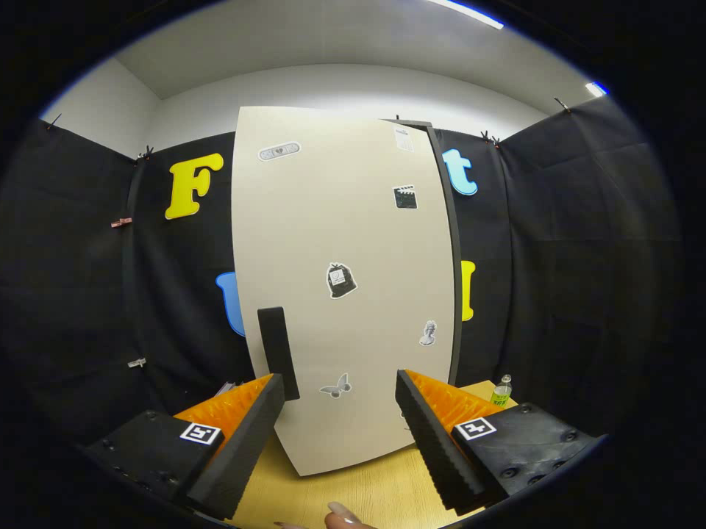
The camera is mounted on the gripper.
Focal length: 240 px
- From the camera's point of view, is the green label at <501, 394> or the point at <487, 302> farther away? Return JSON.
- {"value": "point at <487, 302>"}
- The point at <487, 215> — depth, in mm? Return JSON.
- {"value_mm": 924}
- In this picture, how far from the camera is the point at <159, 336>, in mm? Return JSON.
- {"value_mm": 716}
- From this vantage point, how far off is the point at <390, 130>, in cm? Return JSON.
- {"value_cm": 33.0}
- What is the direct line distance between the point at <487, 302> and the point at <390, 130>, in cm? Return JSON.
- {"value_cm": 90.7}
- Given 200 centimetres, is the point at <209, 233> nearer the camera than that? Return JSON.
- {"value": true}
